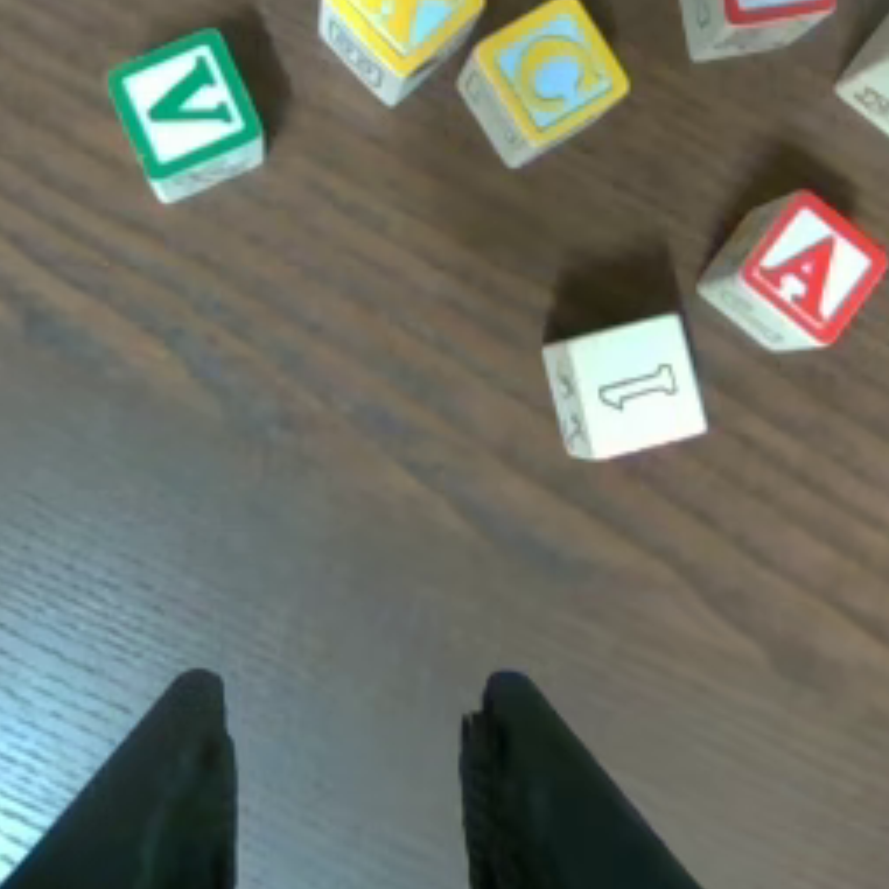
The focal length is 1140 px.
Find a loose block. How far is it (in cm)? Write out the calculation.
Pixel: (799, 271)
Opposite edges: (746, 335), (841, 214)
Span in the image = √((841 − 746)² + (335 − 214)²) = 154 px
True span ≈ 3.9 cm
Depth = focal length × true span / span in the image = 1140 × 3.9 / 154 = 28.9 cm
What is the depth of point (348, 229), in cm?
30.6
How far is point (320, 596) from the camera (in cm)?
30.0
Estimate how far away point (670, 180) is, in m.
0.31
